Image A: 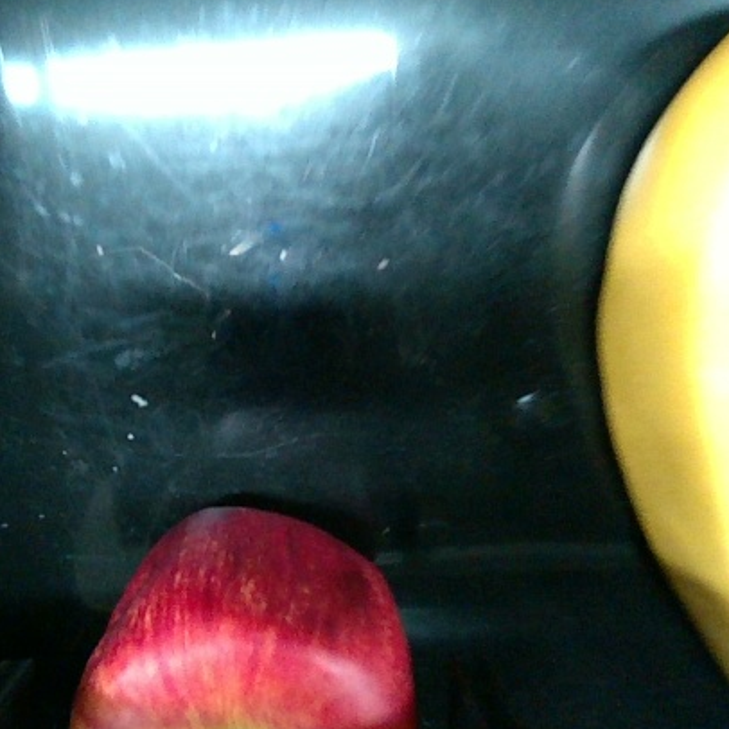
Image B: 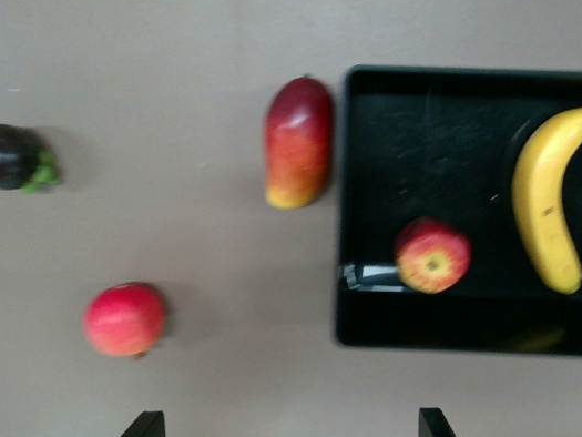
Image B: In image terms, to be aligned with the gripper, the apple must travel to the left.
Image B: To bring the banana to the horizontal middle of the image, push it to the left.
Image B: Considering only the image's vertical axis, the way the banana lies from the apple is up.
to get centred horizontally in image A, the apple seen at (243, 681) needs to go right.
